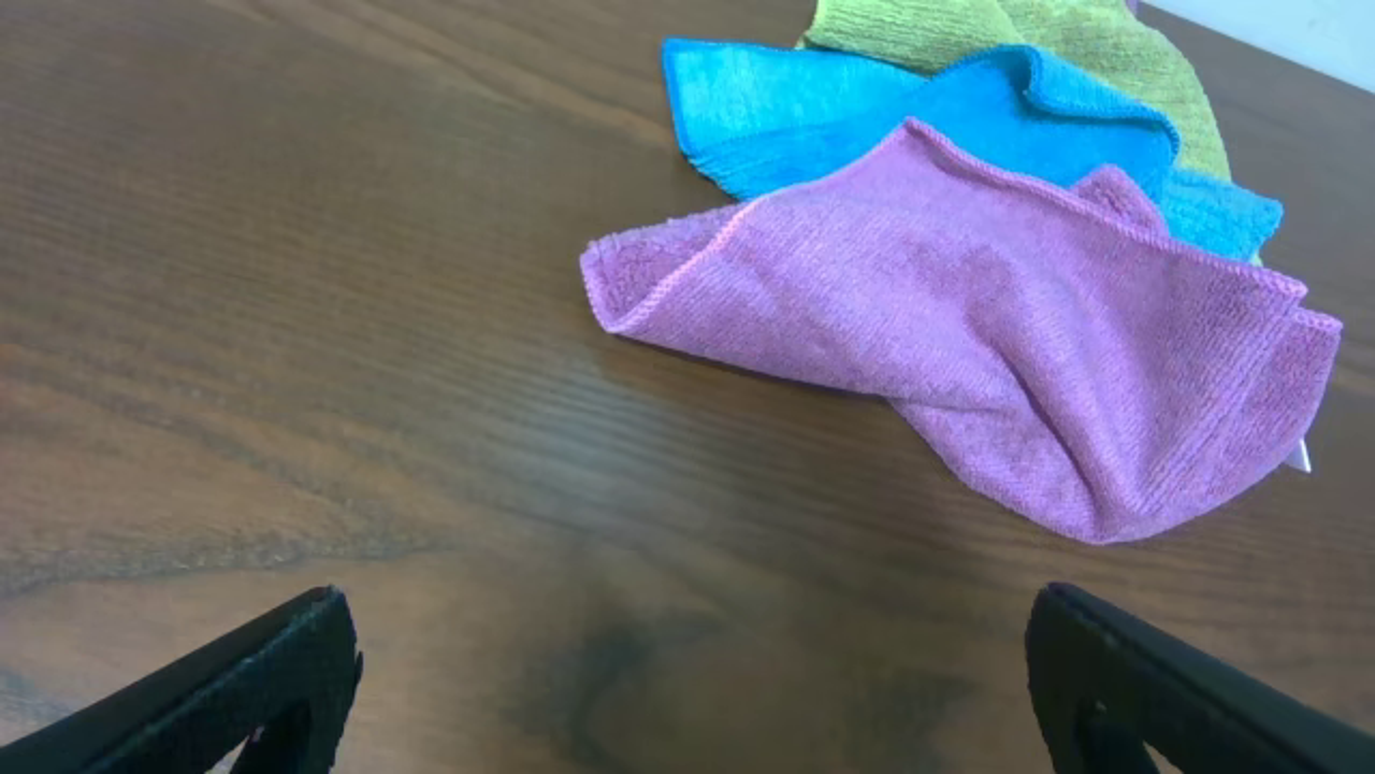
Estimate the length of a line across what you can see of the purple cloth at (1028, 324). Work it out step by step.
Real size ≈ 20.7 cm
Endpoints: (755, 202), (1295, 444)
Size in pixels = √((1295 - 755)² + (444 - 202)²) = 592 px
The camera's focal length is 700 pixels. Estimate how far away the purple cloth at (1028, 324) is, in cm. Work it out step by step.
Distance from the camera = focal length · real size / size in pixels = 700 · 20.7 / 592 = 24.5 cm
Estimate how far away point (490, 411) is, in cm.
21.1
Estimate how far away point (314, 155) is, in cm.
24.3
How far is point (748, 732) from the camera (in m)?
0.183
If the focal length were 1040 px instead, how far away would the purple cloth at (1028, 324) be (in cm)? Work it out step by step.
Distance from the camera = focal length · real size / size in pixels = 1040 · 20.7 / 592 = 36.4 cm
